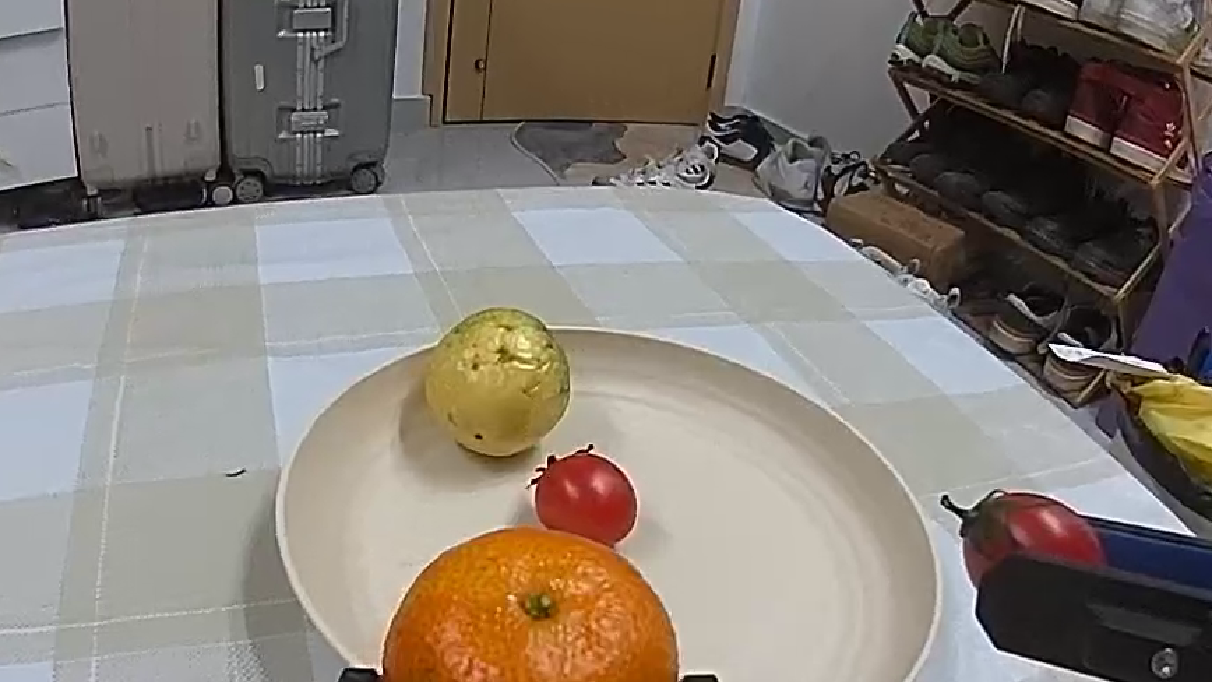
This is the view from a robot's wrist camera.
With y measured upward from the image's bottom edge, is the y of the yellow-green guava greater than the y of the small tomato at pixel [587, 498]? Format: JSON
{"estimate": "yes"}
Taking max over x of the image's centre point and the table stand suitcases at pixel [231, 16], which would be picked, the object or the centre? Format: JSON
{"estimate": "the centre"}
